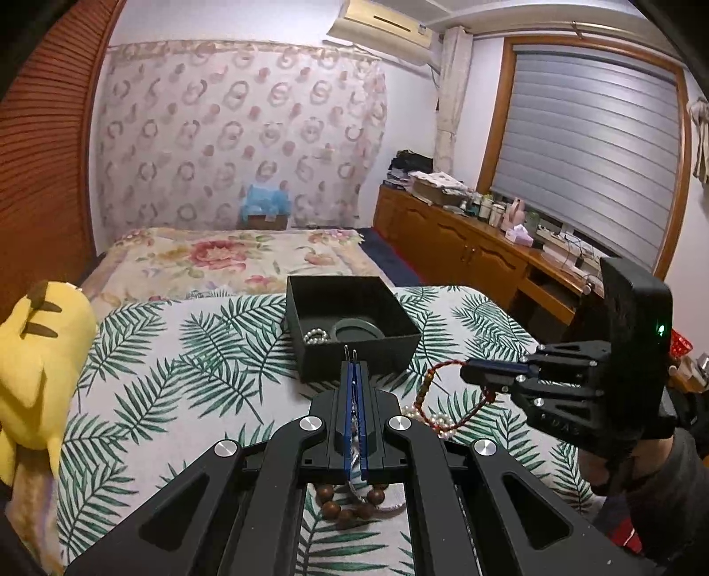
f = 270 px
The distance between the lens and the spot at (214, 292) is 72.5 centimeters.
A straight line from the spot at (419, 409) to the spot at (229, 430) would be 17.8 centimeters long.
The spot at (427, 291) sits 49.0 centimeters from the camera.
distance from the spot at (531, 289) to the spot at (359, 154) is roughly 165.7 centimeters
